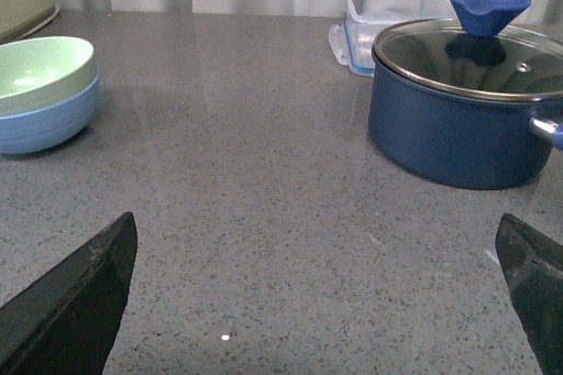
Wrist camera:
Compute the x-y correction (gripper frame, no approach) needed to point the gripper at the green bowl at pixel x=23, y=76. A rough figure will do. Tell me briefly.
It's 262mm to the left and 108mm down.
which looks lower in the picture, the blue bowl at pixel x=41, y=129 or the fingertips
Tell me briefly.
The fingertips are lower in the picture.
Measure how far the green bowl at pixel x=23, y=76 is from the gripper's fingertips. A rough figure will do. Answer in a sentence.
The distance separating the green bowl at pixel x=23, y=76 from the fingertips is 436mm.
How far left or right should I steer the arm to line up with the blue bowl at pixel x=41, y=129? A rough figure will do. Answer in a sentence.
To line the gripper up with the blue bowl at pixel x=41, y=129, it needs to move 199mm to the left.
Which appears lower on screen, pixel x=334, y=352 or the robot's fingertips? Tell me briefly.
In the image, pixel x=334, y=352 appears lower than the robot's fingertips.
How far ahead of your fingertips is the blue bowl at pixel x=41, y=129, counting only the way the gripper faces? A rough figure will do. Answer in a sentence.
Moving straight along its axis, the tool tip reaches the level of the blue bowl at pixel x=41, y=129 after 233mm.
